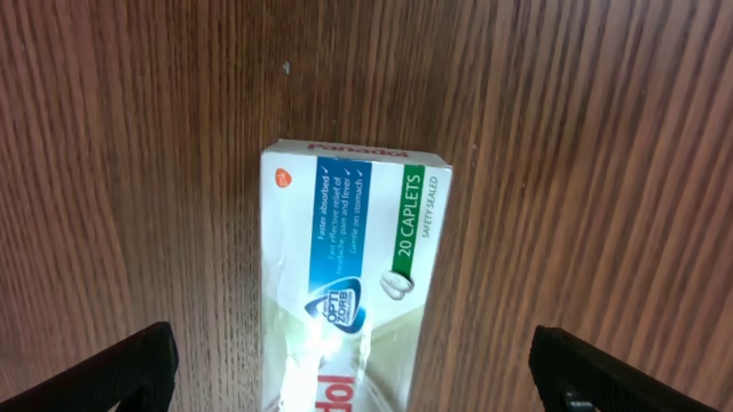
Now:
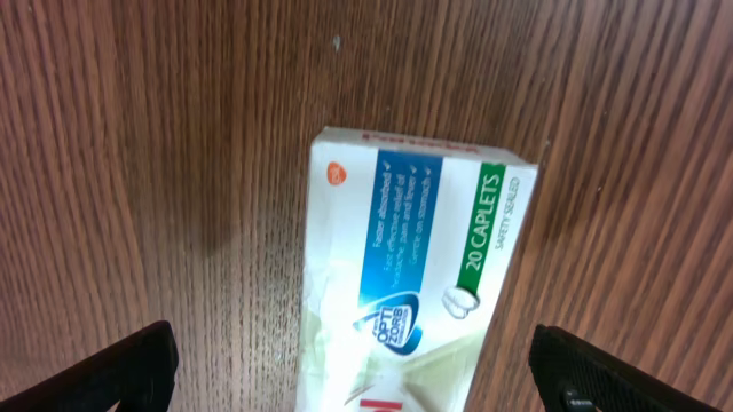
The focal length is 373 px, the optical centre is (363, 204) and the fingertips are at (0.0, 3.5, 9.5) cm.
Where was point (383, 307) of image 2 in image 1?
[330, 291]
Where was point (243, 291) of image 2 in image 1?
[217, 287]
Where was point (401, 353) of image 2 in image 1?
[349, 331]
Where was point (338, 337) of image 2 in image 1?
[293, 318]
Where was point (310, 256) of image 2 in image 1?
[266, 249]
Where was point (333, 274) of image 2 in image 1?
[286, 263]
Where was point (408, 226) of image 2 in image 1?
[346, 220]
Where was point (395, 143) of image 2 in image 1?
[336, 151]
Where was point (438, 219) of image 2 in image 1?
[371, 213]
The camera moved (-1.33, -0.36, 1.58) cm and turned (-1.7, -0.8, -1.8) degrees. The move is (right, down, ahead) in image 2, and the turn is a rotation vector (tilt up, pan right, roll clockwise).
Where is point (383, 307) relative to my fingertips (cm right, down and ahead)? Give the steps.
In image 1: (330, 291)
Lens distortion: small
With the camera's turn undone = (330, 291) rotated by (1.7, 0.8, 1.8) degrees = (333, 278)
Parallax in x = 333 - 383 = -50 px
Pixels from centre = 333 - 363 = -30 px
Depth = (focal length * move right - pixels from centre * move ahead) / parallax = (373 * (-1.33) - (-30) * 1.58) / (-50) = (-496.09 - (-47.4)) / (-50) = -448.69 / (-50) = 9.0 cm
Right of the camera = (x - centre x) * depth / focal length = (383 - 363) * 9.0 / 373 = 0.5 cm
Down from the camera = (y - centre y) * depth / focal length = (307 - 204) * 9.0 / 373 = 2.5 cm
Offset = (right, down, depth) - fingertips = (0.5, 2.5, 9.0) - (0.0, 3.5, 9.5) = (0.5, -1.0, -0.5) cm
Between the fingers? maybe
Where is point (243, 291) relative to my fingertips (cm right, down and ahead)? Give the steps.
In image 1: (217, 287)
Lens distortion: small
With the camera's turn undone = (217, 287) rotated by (1.7, 0.8, 1.8) degrees = (221, 271)
Parallax in x = 221 - 243 = -22 px
Pixels from centre = 221 - 363 = -142 px
Depth = (focal length * move right - pixels from centre * move ahead) / parallax = (373 * (-1.33) - (-142) * 1.58) / (-22) = (-496.09 - (-224.36)) / (-22) = -271.73 / (-22) = 12.4 cm
Right of the camera = (x - centre x) * depth / focal length = (243 - 363) * 12.4 / 373 = -4.0 cm
Down from the camera = (y - centre y) * depth / focal length = (291 - 204) * 12.4 / 373 = 2.9 cm
Offset = (right, down, depth) - fingertips = (-4.0, 2.9, 12.4) - (0.0, 3.5, 9.5) = (-4.0, -0.6, 2.9) cm
Between the fingers? no
